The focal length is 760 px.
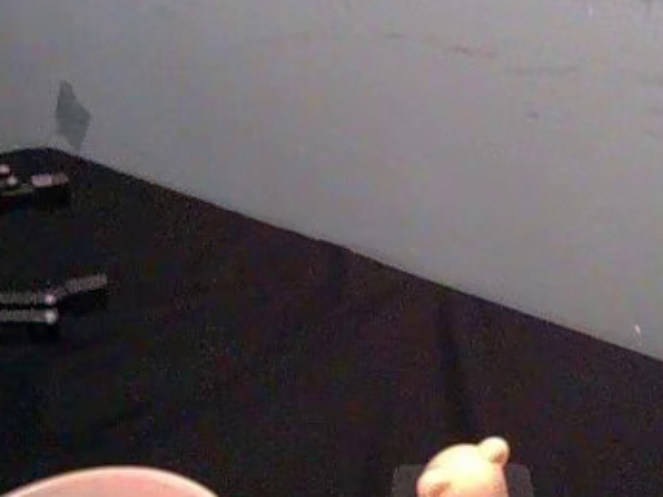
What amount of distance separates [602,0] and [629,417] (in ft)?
0.767

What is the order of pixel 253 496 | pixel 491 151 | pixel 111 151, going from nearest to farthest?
pixel 253 496, pixel 491 151, pixel 111 151

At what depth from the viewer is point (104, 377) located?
49.8 centimetres

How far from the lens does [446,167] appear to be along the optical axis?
1.708 feet

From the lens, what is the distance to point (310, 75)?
0.572 m

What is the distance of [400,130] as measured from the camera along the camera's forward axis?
1.756 ft

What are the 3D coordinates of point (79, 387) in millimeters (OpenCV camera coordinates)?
(-156, 87, 492)

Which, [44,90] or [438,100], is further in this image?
[44,90]

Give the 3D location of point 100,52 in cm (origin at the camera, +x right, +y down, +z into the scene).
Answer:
(-21.7, -18.6, 74.4)

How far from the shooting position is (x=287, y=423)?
0.441m

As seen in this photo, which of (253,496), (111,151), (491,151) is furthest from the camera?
(111,151)

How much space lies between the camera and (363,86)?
0.541 metres

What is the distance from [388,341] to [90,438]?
188 millimetres

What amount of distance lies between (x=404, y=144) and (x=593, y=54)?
0.160 m

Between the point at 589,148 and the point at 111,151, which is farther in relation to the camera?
the point at 111,151

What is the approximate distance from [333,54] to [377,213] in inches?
4.85

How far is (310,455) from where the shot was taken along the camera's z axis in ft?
1.365

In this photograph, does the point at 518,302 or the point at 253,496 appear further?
the point at 518,302

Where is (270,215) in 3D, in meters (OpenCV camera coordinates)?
(-0.052, -0.029, 0.674)

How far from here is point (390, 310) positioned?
1.738 ft

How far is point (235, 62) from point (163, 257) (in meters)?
0.169

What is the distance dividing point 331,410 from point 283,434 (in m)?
0.032

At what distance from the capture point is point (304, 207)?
2.101ft
